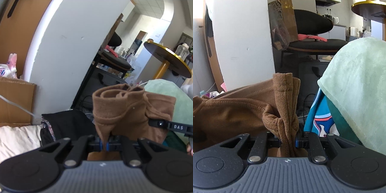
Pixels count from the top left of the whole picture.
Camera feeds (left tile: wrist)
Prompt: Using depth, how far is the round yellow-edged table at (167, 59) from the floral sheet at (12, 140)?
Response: 1135 mm

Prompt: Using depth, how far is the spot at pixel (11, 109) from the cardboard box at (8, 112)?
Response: 23 mm

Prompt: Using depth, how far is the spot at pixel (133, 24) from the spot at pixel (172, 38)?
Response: 1522 mm

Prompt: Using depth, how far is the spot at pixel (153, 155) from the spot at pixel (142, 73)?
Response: 1853 mm

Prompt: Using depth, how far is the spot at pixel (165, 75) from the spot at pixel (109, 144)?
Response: 2395 mm

